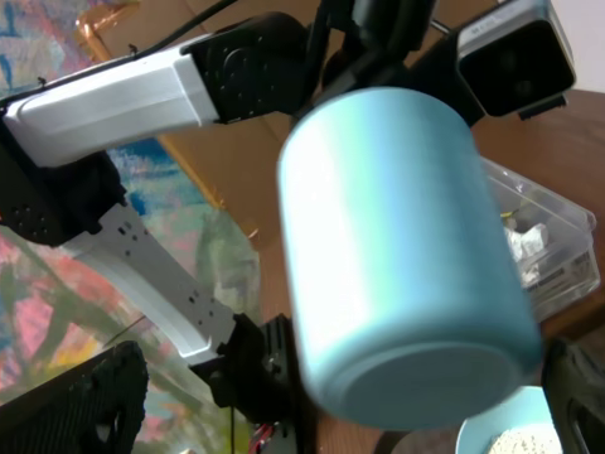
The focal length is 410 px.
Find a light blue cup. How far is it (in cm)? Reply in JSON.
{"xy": [416, 328], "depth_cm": 8.5}
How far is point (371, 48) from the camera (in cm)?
24.5
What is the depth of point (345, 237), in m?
0.099
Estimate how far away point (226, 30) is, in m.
0.269
